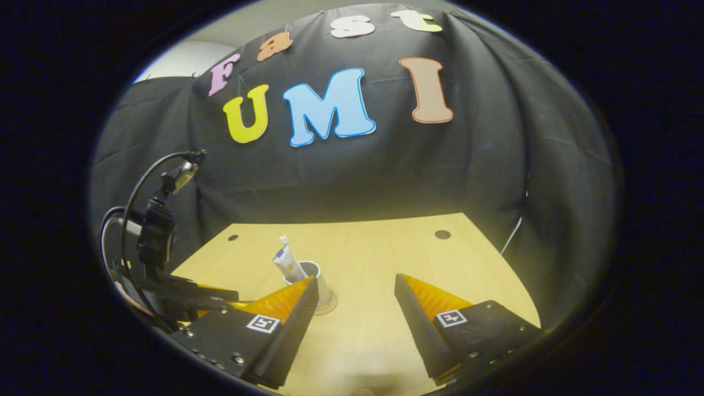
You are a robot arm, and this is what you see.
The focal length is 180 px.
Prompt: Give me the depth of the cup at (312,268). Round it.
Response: 32 cm

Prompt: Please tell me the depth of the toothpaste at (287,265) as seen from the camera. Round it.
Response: 25 cm

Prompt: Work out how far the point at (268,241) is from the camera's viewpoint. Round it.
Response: 63 cm

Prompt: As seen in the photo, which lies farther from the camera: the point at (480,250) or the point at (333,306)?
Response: The point at (480,250)

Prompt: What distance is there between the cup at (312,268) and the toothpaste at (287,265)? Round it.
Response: 8 cm

